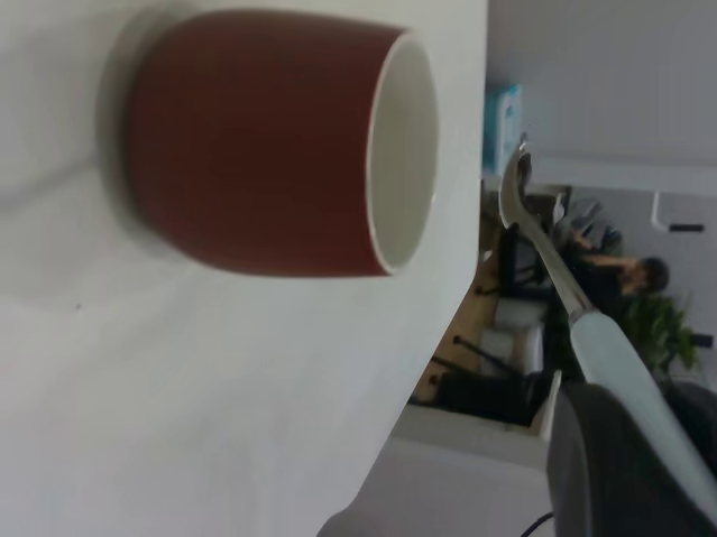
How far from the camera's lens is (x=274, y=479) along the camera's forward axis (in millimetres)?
368

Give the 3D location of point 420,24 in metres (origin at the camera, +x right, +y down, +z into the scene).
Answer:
(0.044, -0.175, 0.495)

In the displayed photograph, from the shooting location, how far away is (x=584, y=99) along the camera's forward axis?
1.33 meters

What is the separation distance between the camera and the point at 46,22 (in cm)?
19.6

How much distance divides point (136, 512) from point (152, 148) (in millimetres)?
140

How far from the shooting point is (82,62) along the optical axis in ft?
0.69

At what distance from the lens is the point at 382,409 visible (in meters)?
0.53

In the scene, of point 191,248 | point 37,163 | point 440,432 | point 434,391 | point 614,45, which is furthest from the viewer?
point 434,391

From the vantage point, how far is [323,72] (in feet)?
0.65

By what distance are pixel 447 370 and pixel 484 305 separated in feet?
4.49

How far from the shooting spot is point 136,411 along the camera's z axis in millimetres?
254

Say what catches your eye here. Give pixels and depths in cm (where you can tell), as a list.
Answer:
- cup [256, 147]: 20.0 cm
- plant [661, 326]: 325.4 cm
- spoon [560, 280]

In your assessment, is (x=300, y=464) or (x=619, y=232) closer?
(x=300, y=464)

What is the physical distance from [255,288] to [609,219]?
3.46 metres

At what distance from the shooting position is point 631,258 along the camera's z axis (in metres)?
3.40

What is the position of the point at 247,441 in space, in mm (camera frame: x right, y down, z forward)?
(-54, 84, 335)

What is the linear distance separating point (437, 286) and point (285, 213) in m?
0.44

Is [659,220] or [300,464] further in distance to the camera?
[659,220]
